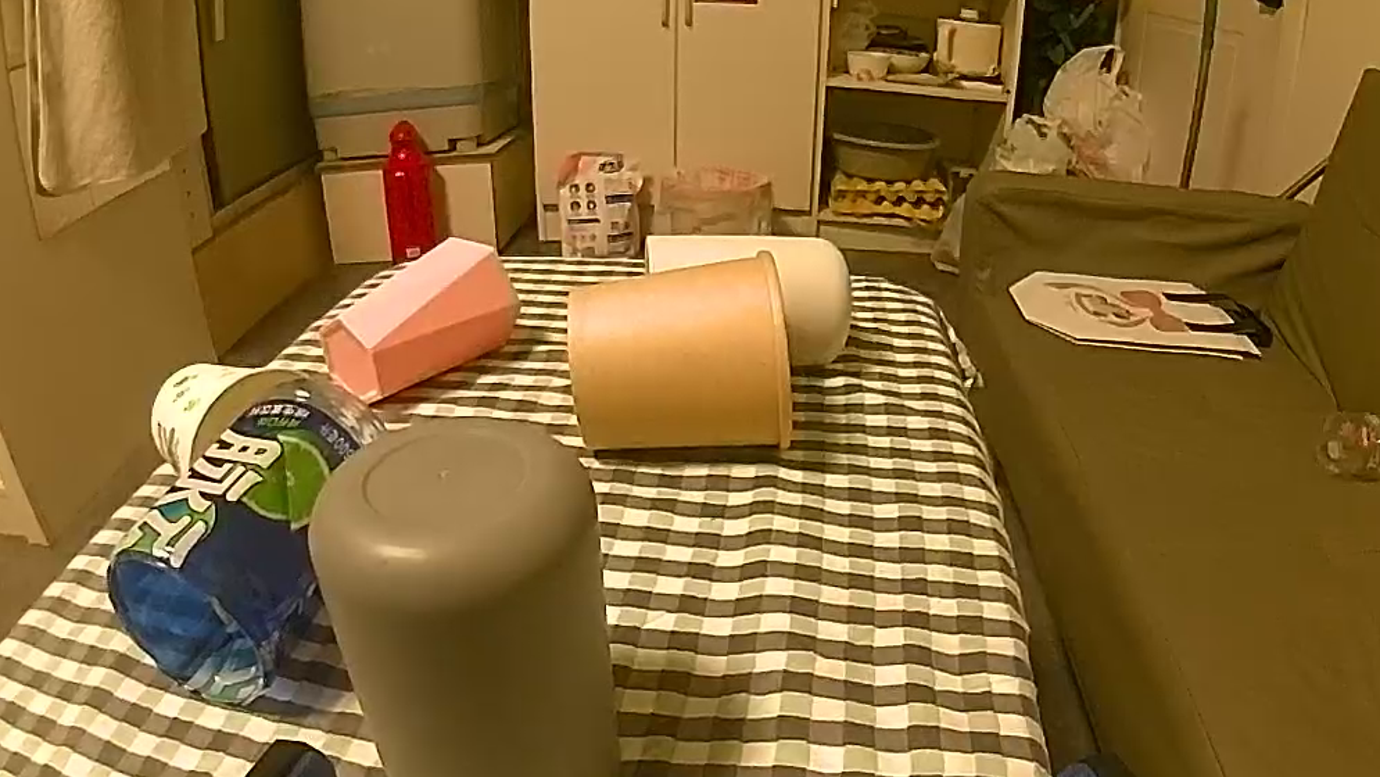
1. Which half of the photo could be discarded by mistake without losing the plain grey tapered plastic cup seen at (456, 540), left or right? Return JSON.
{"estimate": "right"}
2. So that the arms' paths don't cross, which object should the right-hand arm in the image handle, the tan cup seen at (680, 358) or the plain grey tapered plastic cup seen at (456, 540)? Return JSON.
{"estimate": "the tan cup"}
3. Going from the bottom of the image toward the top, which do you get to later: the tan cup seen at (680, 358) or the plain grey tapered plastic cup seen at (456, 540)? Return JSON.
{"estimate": "the tan cup"}
